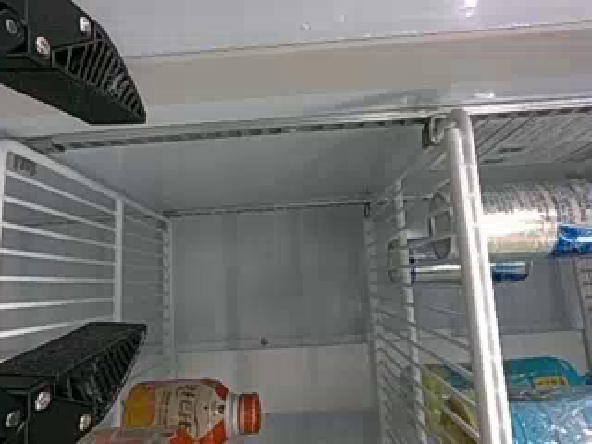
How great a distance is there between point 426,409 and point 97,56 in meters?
0.352

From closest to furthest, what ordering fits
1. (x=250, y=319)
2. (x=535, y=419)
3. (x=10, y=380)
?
(x=10, y=380) → (x=535, y=419) → (x=250, y=319)

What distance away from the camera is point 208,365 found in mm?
540

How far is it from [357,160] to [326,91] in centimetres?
13.4

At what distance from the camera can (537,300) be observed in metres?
0.559

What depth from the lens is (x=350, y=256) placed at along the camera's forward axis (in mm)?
563

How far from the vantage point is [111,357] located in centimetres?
13.7

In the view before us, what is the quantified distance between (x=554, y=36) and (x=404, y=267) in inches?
8.93

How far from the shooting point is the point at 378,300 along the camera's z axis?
531mm

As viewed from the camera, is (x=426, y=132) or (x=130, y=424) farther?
(x=130, y=424)

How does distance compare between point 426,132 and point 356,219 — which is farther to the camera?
point 356,219

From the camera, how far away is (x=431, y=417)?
0.332m

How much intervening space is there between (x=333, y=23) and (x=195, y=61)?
0.070 meters

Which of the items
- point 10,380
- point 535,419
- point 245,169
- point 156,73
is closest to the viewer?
point 10,380

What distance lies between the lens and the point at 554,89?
0.249 metres

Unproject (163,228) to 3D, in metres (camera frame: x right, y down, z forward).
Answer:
(-0.183, 0.009, 0.552)

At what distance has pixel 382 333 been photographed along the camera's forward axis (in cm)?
52.0

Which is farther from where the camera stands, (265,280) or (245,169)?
(265,280)

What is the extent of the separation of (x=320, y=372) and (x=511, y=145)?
35.9 centimetres

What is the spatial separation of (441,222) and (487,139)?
105 millimetres

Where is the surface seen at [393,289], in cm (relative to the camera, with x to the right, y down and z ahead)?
(11.7, 8.2, 48.9)

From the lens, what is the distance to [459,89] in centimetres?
24.2

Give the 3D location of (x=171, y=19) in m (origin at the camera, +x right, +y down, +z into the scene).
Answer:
(-0.061, -0.099, 0.192)
